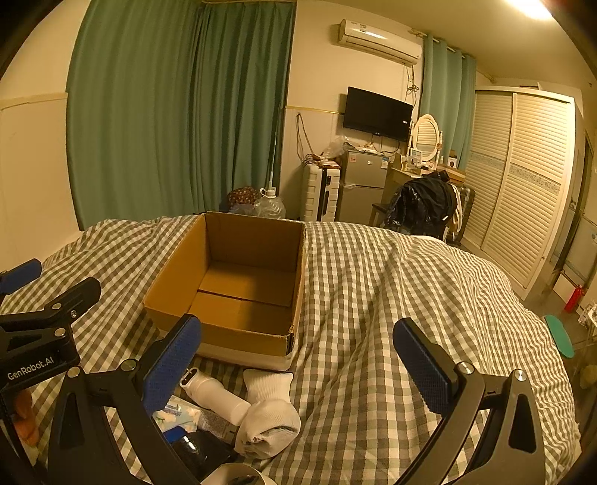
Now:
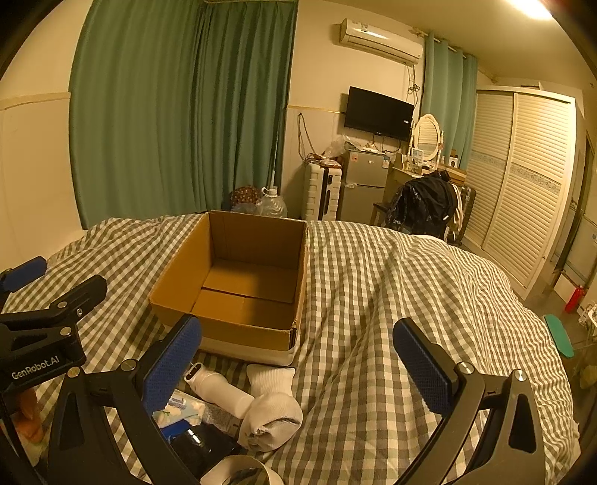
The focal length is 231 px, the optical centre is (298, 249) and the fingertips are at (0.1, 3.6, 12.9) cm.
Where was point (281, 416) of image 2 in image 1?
[278, 423]
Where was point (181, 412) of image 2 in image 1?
[175, 418]
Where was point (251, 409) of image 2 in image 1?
[247, 416]
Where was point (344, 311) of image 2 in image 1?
[343, 314]
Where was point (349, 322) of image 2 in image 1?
[348, 325]
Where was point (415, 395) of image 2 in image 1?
[417, 402]
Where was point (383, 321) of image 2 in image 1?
[384, 325]
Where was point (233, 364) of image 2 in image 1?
[229, 369]
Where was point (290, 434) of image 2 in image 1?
[287, 441]
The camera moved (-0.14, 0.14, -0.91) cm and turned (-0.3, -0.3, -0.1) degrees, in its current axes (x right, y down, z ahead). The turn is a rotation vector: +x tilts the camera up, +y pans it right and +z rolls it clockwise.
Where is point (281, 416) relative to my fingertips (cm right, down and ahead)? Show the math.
In image 1: (278, 423)
Lens distortion: too large to triangulate
Estimated depth ≈ 17.3 cm
Right of the camera ≈ -1.6 cm
Down from the camera ≈ 15.4 cm
From the fingertips = (right, down, depth) − fingertips = (-1.6, 15.4, 17.3) − (0.1, 3.6, 12.9) = (-1.7, 11.8, 4.4) cm
Between the fingers? no
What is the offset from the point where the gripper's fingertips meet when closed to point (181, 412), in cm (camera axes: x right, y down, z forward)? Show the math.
In image 1: (175, 418)
Lens distortion: too large to triangulate
Estimated depth ≈ 18.5 cm
Right of the camera ≈ -13.2 cm
Down from the camera ≈ 18.2 cm
From the fingertips = (right, down, depth) − fingertips = (-13.2, 18.2, 18.5) − (0.1, 3.6, 12.9) = (-13.3, 14.6, 5.6) cm
Between the fingers? no
